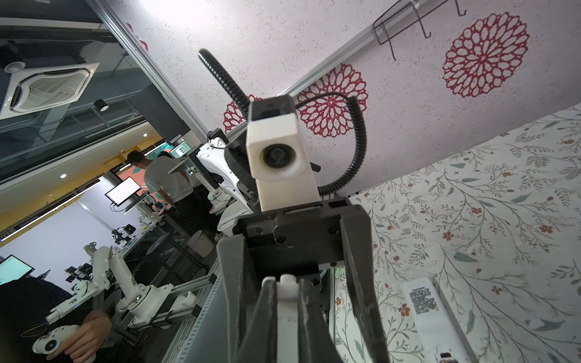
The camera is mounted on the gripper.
The surface at 149,318 and the surface at 465,133 sit about 49.2 in from each other.
In this image, the depth of the surface at 149,318 is roughly 31.2 in.
In this image, the depth of the white strip seen at 287,308 is roughly 3.6 in.
From the camera's viewpoint, the closer of the dark printed code label seen at 423,300 and the surface at 196,288 is the dark printed code label seen at 423,300.
The distance between the camera and the surface at 211,320 comes out to 24.3 in.
Relative to the camera, the surface at 325,237 sits at a depth of 6.0 in.
The surface at 456,346 sits 10.5 in from the camera.
